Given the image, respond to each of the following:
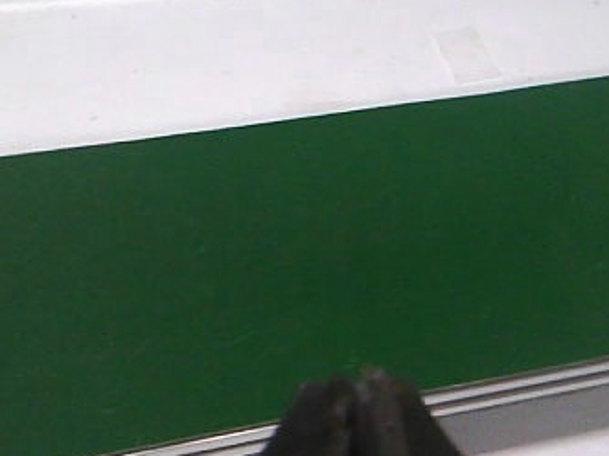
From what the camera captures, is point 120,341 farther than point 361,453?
Yes

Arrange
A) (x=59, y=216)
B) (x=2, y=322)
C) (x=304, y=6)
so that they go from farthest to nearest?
(x=304, y=6)
(x=59, y=216)
(x=2, y=322)

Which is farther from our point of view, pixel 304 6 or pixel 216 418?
pixel 304 6

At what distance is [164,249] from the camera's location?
377mm

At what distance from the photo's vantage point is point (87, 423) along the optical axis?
0.33m

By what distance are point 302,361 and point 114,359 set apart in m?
0.07

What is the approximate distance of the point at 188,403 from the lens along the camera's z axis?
33.4cm

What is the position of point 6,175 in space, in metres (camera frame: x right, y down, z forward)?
(-0.128, -0.023, 0.398)

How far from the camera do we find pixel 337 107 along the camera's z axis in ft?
1.72

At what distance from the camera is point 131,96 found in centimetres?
52.2

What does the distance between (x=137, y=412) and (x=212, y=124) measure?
22.0 cm

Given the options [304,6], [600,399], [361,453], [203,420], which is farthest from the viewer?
[304,6]

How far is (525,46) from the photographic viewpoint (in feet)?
1.83

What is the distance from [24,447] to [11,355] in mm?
39

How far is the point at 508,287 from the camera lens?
36.6 cm

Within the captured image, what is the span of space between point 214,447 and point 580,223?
0.598ft

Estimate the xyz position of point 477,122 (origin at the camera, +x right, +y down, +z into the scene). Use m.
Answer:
(0.082, -0.050, 0.422)

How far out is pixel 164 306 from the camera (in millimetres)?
360

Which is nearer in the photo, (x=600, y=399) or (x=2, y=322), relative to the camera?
(x=2, y=322)

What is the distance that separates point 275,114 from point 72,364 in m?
0.22

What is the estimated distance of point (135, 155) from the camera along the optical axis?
0.41 meters

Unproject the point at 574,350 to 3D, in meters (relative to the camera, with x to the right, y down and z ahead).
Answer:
(0.106, 0.048, 0.348)

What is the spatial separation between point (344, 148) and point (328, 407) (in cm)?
30.9
